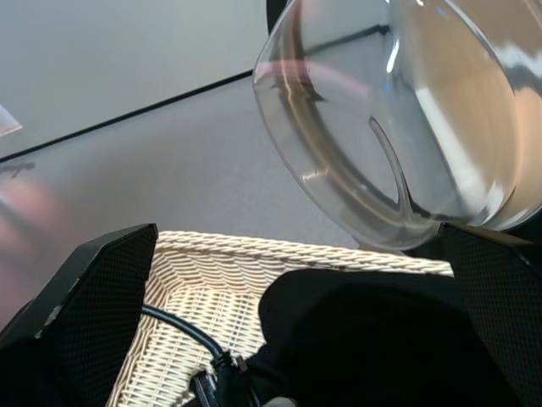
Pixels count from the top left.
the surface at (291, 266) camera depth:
26cm.
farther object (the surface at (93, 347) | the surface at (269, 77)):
The surface at (269, 77).
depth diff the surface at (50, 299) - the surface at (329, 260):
-18cm.
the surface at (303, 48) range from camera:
31cm.
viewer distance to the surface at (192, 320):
31cm.
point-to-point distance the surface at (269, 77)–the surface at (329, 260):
20cm.
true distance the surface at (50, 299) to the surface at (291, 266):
21cm.
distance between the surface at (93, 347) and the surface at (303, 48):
31cm.
